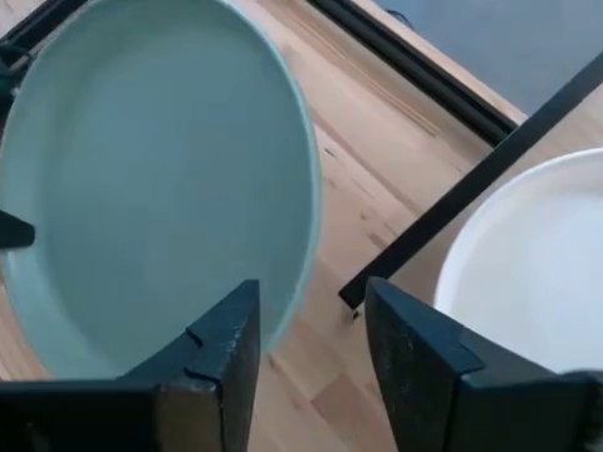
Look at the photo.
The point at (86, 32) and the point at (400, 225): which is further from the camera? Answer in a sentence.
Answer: The point at (400, 225) is the farther one.
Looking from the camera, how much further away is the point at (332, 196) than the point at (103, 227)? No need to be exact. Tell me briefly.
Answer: Just about 0.18 meters.
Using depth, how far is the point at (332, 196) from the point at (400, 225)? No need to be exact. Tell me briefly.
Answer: Around 0.07 meters, point to point.
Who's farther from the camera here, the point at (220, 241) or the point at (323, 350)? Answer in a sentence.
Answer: The point at (323, 350) lies farther out.
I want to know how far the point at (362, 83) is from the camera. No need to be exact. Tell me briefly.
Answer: About 0.42 meters from the camera.
